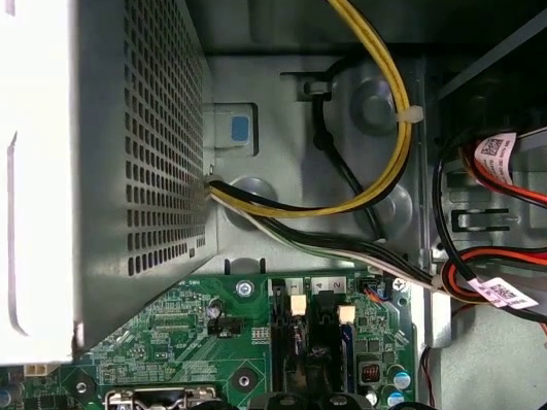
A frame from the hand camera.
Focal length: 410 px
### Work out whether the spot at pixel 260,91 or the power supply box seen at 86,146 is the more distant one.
The spot at pixel 260,91, it's more distant.

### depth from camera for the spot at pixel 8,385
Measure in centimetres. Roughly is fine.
About 19 centimeters.

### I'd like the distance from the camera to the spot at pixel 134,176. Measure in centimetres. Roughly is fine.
I'd say 8 centimeters.

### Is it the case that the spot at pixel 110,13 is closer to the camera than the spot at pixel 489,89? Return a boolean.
True

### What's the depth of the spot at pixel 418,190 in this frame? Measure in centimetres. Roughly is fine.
I'd say 20 centimeters.

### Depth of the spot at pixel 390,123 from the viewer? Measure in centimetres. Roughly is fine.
21 centimeters or so.

